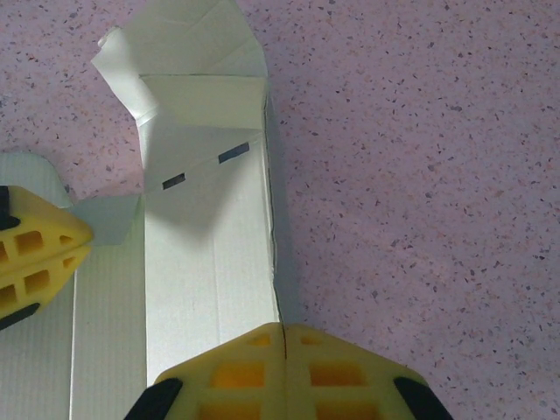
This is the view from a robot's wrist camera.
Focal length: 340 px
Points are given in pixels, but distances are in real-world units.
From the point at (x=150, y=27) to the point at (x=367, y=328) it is 19.3 cm.
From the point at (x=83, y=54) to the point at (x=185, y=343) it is 19.2 cm.
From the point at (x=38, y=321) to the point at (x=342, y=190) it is 17.7 cm.
